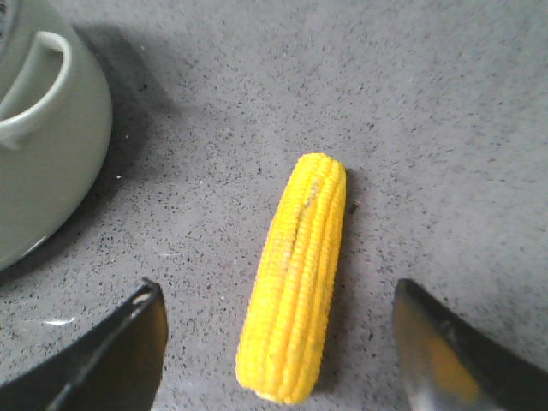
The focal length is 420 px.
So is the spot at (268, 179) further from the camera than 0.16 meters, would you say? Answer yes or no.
Yes.
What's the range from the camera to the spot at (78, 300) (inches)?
Around 12.3 inches.
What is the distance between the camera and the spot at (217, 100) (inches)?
Around 14.8 inches.
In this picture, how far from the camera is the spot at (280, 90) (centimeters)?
Around 36.9 centimeters.
